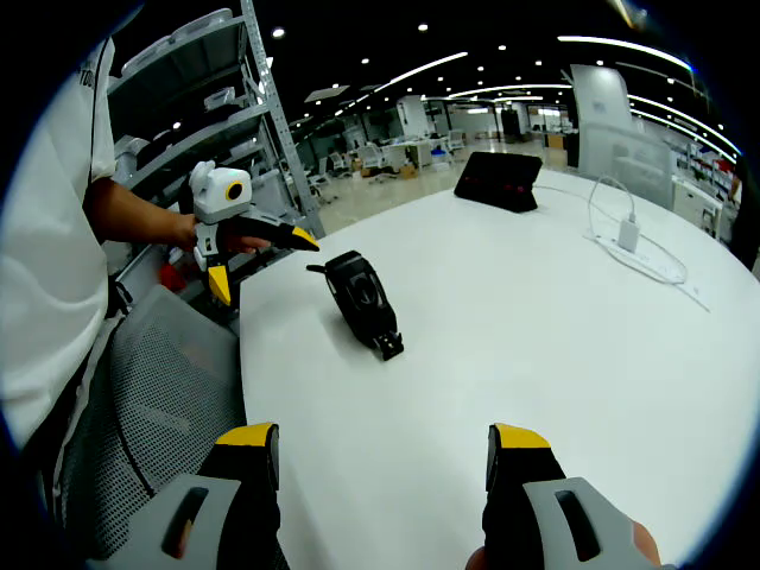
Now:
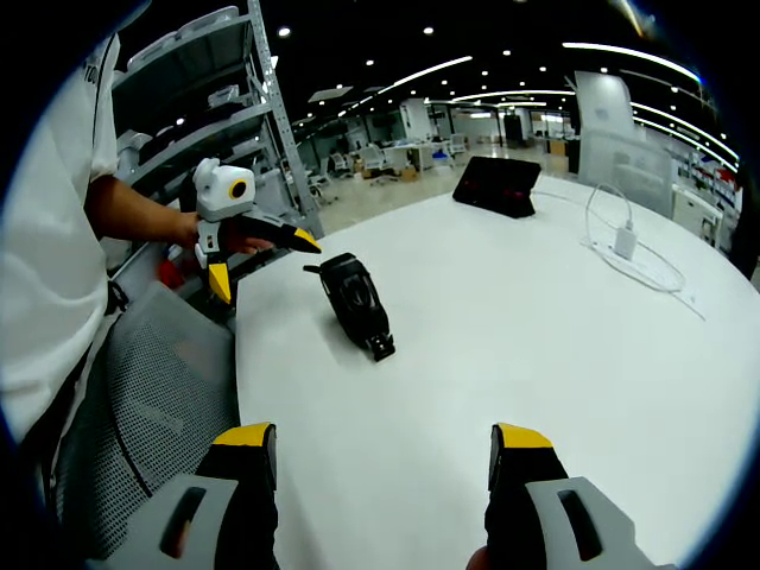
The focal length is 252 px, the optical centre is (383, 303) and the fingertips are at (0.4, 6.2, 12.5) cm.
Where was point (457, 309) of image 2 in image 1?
[464, 306]
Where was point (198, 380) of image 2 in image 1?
[203, 381]
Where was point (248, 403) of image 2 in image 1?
[252, 402]
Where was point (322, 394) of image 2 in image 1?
[329, 395]
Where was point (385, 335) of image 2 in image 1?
[393, 334]
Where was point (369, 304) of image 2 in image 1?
[377, 303]
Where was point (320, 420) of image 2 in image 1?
[328, 421]
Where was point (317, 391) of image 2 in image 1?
[324, 391]
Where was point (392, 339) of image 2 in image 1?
[401, 337]
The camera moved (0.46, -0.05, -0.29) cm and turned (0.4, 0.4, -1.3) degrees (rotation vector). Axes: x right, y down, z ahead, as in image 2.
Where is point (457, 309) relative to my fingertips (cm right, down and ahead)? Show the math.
In image 1: (464, 306)
Lens distortion: small
Corrected for the turn = (464, 306) rotated by (-0.4, -0.4, 1.3) degrees = (462, 310)
Disparity in x = 462 - 457 = 5 px, too small to triangulate
Depth: about 27.8 cm
Right of the camera: about 8.5 cm
Down from the camera: about 0.7 cm
Offset = (right, down, depth) - fingertips = (8.5, 0.7, 27.8) - (0.4, 6.2, 12.5) = (8.1, -5.5, 15.3) cm
Between the fingers? no
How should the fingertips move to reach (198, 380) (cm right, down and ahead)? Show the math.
In image 1: (203, 381)
Lens distortion: too large to triangulate
Depth: about 23.0 cm
Right of the camera: about -21.9 cm
Down from the camera: about 9.2 cm
Offset = (right, down, depth) - fingertips = (-21.9, 9.2, 23.0) - (0.4, 6.2, 12.5) = (-22.3, 3.0, 10.5) cm
Between the fingers? no
